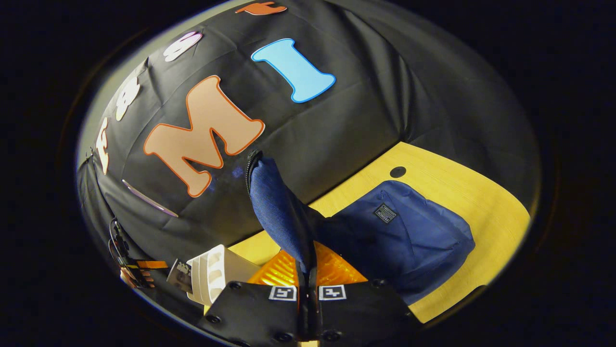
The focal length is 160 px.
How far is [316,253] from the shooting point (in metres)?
0.105

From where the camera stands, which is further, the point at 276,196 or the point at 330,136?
the point at 330,136

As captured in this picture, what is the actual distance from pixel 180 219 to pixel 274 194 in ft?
2.144

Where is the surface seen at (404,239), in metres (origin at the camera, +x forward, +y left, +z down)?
(0.189, -0.152, 0.111)

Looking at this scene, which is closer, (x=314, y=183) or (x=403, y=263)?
(x=403, y=263)

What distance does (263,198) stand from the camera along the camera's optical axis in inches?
3.57

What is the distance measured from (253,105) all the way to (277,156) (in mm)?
178

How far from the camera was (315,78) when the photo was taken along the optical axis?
0.341 m

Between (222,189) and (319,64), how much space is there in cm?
52.4

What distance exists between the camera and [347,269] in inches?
3.18

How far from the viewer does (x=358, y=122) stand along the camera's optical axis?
0.408 metres

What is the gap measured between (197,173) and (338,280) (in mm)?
498

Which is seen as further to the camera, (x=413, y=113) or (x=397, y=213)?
(x=413, y=113)

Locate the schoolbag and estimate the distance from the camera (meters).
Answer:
(399, 236), 0.198 meters

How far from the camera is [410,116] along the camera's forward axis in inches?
15.84

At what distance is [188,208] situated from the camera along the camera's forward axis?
0.438 meters

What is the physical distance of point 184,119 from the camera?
12.43 inches

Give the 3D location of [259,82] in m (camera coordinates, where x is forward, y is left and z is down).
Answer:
(0.331, 0.135, -0.298)
